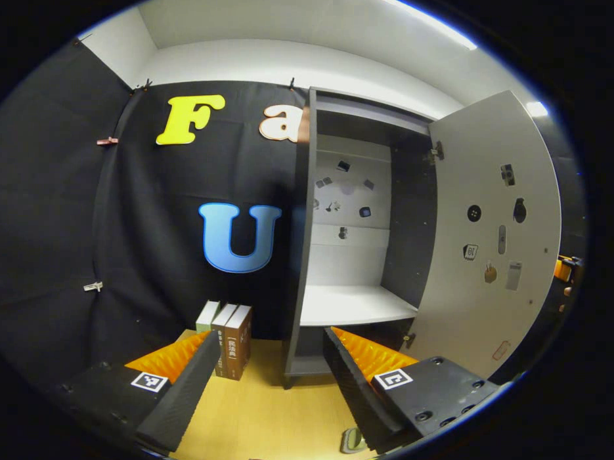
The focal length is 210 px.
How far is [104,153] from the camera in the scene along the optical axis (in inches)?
20.33

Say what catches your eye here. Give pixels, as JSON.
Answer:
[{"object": "table", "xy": [270, 414]}]

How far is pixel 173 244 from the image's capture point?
0.73 meters

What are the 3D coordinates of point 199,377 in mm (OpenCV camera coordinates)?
(-57, 99, 81)

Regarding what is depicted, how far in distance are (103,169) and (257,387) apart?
3.702 feet

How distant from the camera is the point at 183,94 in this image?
0.70 metres

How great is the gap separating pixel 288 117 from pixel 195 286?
980 mm

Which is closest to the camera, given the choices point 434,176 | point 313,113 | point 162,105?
point 313,113

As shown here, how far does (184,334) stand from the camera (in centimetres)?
71.7

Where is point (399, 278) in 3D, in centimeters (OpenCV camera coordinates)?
(33.0, 18.6, 66.8)

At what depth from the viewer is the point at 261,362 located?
62.7 cm

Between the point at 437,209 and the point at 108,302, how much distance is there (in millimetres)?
1269

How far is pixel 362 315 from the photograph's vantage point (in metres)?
0.49

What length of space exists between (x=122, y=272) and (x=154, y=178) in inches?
19.06

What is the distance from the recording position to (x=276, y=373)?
1.878ft

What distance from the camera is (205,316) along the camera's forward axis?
496 mm

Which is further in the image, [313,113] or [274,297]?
[274,297]

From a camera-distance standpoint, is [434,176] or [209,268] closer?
[434,176]
